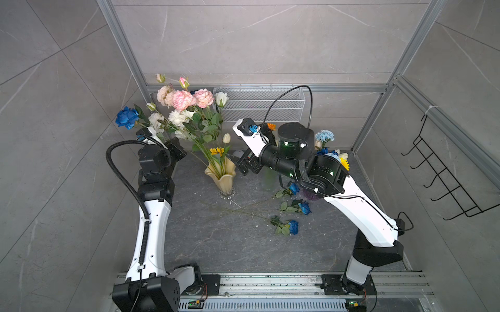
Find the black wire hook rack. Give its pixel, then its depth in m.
(469, 208), 0.591 m
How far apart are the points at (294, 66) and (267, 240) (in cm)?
80.9
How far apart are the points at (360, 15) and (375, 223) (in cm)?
79.0
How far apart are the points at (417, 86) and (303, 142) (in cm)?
79.7
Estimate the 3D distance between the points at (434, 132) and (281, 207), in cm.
68.8
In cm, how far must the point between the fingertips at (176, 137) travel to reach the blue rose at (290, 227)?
61.5
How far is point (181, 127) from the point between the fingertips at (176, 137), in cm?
7.3
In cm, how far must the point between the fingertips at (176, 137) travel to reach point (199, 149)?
12.1
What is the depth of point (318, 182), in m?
0.381
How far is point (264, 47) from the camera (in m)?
0.806
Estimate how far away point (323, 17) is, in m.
0.732
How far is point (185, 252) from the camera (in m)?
0.839
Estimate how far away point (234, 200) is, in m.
1.000
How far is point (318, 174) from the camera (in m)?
0.383
